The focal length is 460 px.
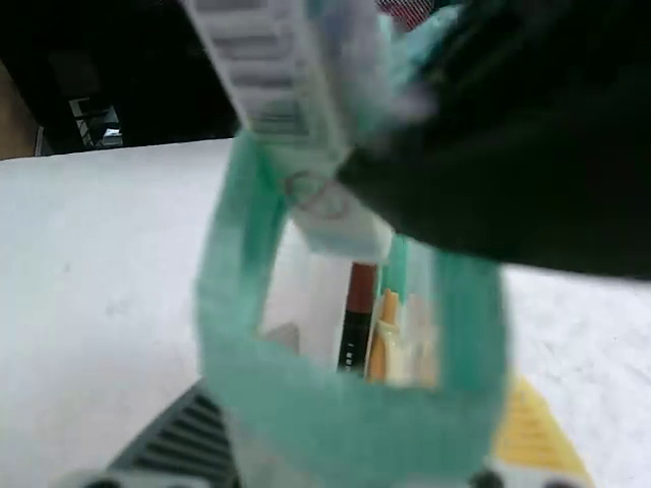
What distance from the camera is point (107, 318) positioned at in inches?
12.03

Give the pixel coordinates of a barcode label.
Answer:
[265, 61]

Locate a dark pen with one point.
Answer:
(351, 316)

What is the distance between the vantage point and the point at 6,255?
34.5 cm

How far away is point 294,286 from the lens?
13.00 inches

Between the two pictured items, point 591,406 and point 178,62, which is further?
point 178,62

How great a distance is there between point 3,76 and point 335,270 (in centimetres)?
125.9

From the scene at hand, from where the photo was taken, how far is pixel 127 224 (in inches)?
14.82

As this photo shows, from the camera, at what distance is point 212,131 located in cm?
63.6

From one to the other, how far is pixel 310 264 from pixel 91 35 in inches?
16.06

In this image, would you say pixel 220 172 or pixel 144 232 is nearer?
pixel 144 232

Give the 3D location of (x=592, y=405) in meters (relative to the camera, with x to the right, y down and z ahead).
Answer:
(0.157, 0.094, 0.271)

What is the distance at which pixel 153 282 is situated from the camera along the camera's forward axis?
1.087 feet

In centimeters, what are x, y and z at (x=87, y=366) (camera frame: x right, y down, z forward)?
(-14.4, 7.3, 27.9)

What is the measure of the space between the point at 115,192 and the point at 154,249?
88 millimetres

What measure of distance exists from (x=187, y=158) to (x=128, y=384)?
0.809 feet

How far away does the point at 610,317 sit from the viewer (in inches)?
12.63

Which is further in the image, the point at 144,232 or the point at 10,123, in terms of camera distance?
the point at 10,123

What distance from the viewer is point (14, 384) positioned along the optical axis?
268 millimetres
